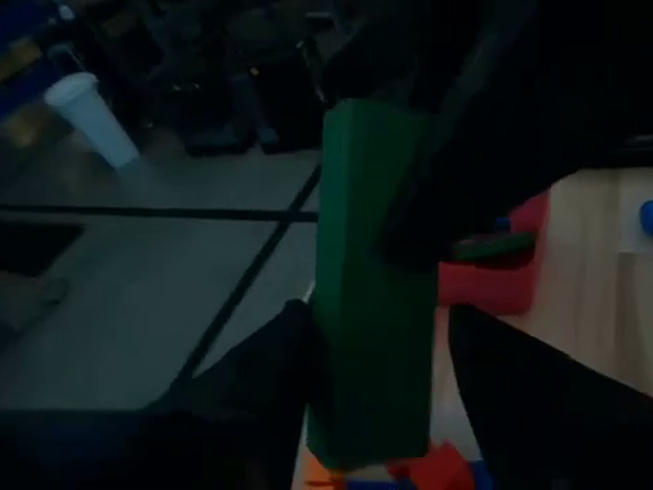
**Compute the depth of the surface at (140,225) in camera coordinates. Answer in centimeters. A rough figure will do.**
roughly 260 centimeters

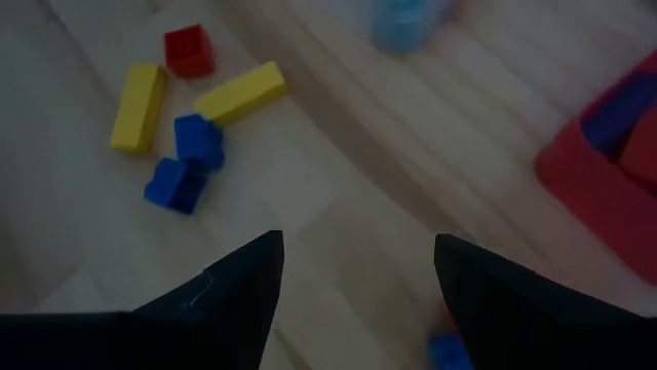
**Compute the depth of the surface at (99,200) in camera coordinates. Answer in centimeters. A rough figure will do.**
roughly 26 centimeters

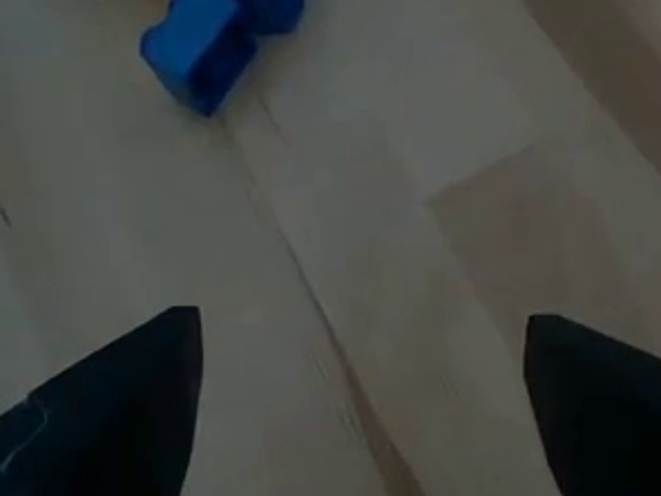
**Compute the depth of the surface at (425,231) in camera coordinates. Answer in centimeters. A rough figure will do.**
roughly 24 centimeters

